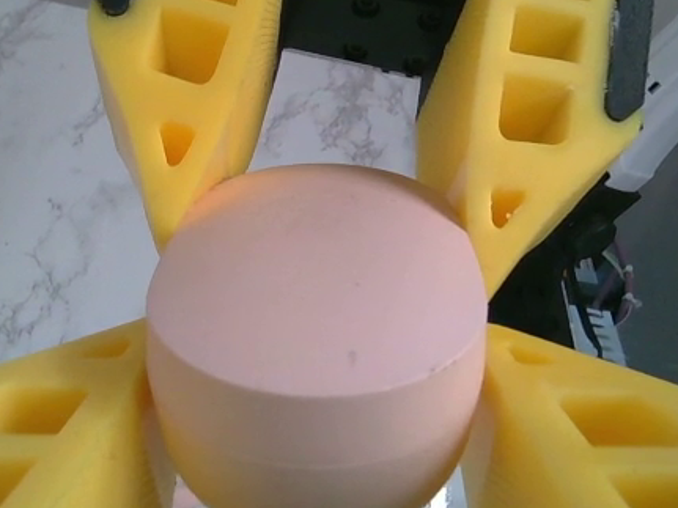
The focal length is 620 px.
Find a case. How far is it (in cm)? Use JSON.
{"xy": [310, 356], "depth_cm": 6.0}
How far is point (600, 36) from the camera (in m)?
0.093
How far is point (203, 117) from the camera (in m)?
0.085
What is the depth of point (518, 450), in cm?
6.2
